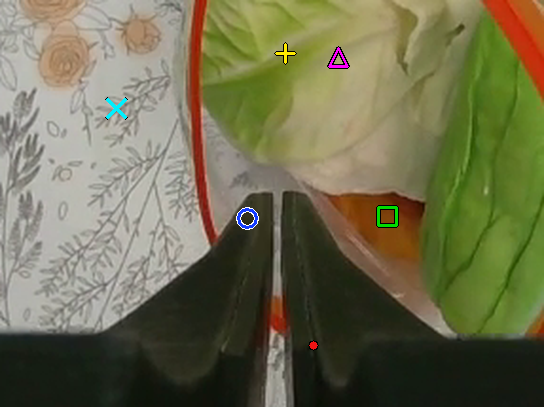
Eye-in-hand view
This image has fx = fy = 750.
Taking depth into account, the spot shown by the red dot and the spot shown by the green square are 6.0 inches apart.
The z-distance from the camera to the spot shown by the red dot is 3.0 inches.
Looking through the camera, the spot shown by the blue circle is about 4.9 inches away.
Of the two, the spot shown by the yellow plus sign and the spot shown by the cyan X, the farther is the spot shown by the cyan X.
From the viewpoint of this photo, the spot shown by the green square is 8.9 inches away.
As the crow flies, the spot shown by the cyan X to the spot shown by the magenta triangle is 7.4 inches.
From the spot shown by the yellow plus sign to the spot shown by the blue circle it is 2.6 inches.
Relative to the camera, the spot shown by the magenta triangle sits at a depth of 7.0 inches.
